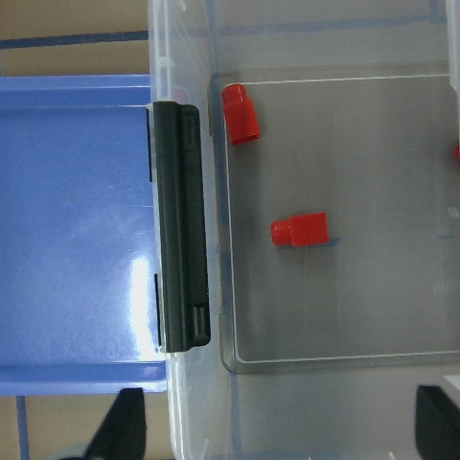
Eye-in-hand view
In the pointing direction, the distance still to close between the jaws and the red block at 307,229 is 299 millimeters.
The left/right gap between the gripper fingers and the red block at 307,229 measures 47 millimeters right.
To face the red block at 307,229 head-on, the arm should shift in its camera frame up.
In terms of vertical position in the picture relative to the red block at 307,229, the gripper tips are further down.
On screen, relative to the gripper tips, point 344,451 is lower.
